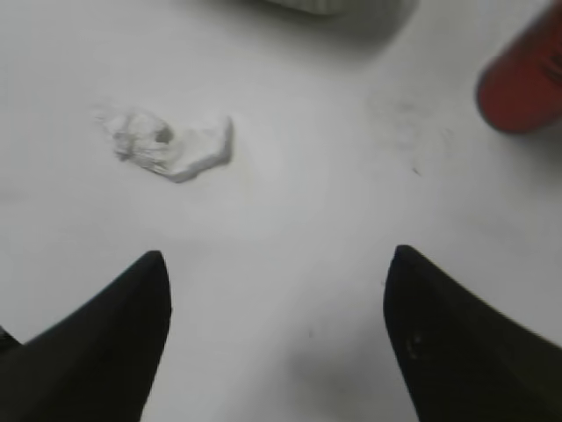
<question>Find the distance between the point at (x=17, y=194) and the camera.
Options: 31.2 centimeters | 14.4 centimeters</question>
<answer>31.2 centimeters</answer>
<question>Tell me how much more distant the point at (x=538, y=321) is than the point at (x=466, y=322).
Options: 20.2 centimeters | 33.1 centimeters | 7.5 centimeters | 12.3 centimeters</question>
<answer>20.2 centimeters</answer>
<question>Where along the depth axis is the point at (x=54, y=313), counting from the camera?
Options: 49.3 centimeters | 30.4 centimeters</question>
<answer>30.4 centimeters</answer>
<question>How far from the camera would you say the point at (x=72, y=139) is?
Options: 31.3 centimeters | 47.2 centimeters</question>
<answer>31.3 centimeters</answer>
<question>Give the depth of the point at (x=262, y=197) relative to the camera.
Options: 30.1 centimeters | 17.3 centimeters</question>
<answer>30.1 centimeters</answer>
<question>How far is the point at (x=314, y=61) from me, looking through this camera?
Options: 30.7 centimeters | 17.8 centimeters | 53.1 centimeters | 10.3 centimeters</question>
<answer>30.7 centimeters</answer>
